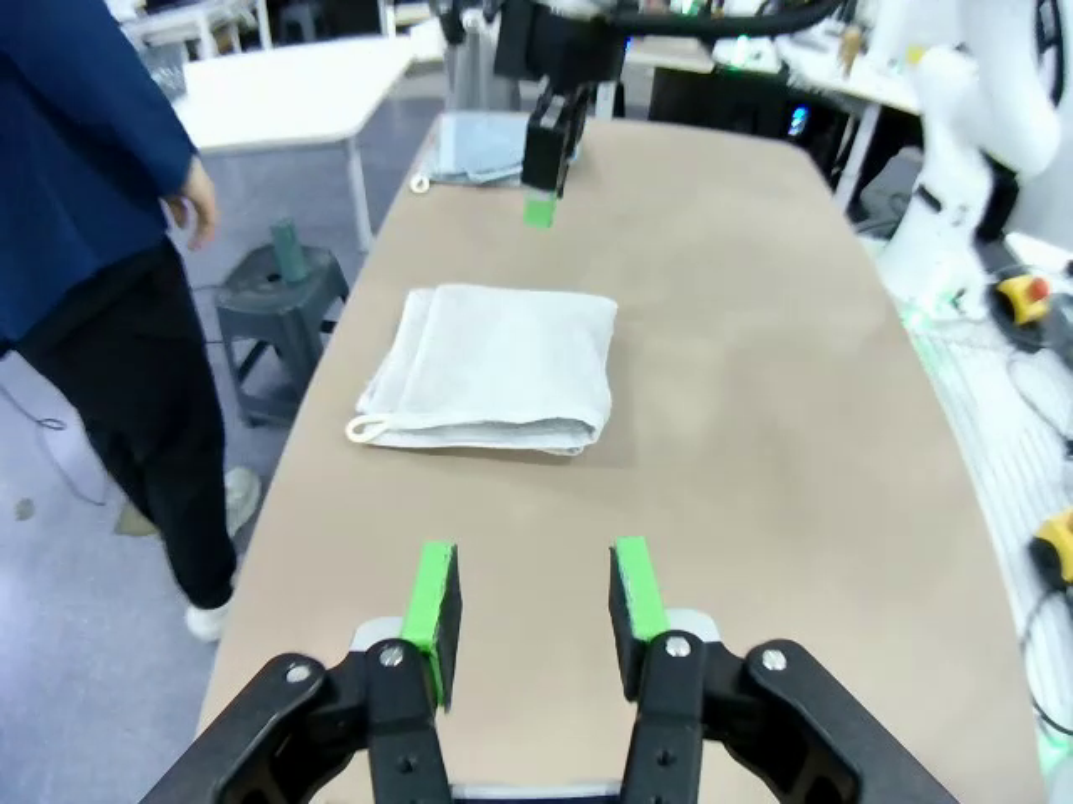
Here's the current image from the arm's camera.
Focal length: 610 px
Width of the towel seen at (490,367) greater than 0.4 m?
No
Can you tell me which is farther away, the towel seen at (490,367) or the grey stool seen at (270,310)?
The grey stool
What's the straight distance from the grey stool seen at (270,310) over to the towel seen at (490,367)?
0.949 m
